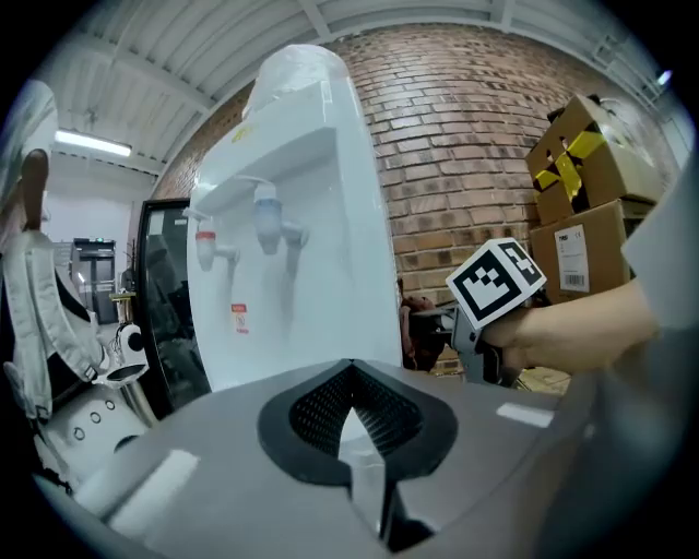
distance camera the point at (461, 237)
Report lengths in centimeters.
About 44.7 centimeters from the camera.
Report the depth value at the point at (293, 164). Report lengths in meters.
Estimated at 0.157 meters.
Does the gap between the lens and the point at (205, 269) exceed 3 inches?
Yes.
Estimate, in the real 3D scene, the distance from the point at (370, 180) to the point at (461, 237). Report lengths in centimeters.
The distance is about 47.4 centimeters.
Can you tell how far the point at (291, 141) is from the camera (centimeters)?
The camera is 12.9 centimeters from the point at (291, 141).
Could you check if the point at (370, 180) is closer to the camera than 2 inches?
No.
